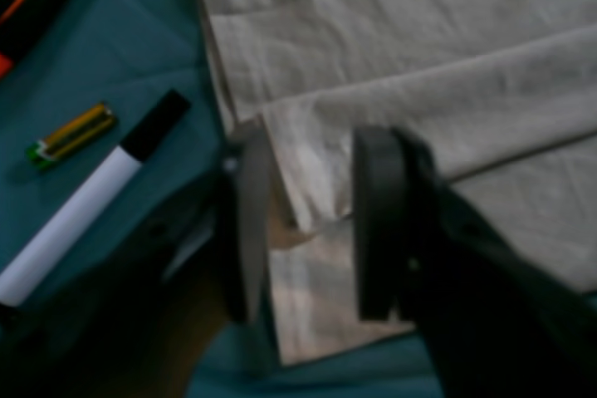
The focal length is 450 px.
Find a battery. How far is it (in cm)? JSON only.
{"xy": [71, 136], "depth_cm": 23.7}
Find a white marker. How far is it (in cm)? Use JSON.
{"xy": [85, 203], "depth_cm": 23.2}
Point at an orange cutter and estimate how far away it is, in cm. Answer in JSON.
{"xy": [9, 2], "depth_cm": 24.1}
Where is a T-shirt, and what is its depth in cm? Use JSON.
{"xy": [533, 62], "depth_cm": 22.6}
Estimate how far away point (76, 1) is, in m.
0.26
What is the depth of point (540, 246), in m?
0.22
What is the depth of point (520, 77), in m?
0.23
